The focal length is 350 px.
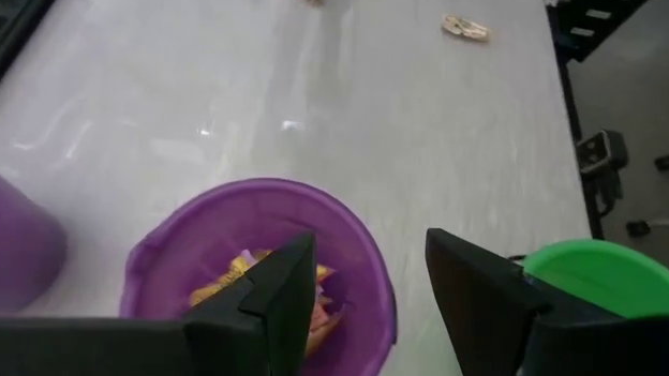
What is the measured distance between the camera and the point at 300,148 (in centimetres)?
41.4

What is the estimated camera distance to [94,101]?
41.3 centimetres

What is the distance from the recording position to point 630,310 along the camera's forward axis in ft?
0.872

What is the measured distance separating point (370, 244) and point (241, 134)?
9.70 inches

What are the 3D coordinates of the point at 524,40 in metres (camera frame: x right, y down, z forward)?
(0.291, -0.227, 0.526)

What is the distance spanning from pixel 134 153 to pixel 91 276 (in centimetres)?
13.7

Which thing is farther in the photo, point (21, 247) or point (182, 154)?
point (182, 154)

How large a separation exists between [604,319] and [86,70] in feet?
1.774

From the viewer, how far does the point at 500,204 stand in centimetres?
40.5

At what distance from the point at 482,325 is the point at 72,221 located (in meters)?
0.411

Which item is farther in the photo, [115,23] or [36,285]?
[115,23]

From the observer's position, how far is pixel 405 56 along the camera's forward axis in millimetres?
489

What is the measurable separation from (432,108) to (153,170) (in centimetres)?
34.7

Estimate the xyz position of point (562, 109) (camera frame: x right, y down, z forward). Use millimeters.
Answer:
(314, -108, 473)

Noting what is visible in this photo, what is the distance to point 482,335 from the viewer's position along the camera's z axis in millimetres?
72

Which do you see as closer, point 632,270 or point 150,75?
point 632,270

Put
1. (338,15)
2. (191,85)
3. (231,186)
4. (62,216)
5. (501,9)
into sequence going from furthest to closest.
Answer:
1. (501,9)
2. (338,15)
3. (191,85)
4. (62,216)
5. (231,186)

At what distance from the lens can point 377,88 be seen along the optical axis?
46.1cm

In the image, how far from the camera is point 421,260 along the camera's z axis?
370mm

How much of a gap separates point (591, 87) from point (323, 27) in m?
1.668

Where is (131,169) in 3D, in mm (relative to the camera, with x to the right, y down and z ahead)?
(-224, -20, 383)

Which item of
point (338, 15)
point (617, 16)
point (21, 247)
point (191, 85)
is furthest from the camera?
point (617, 16)

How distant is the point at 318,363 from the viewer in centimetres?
27.4
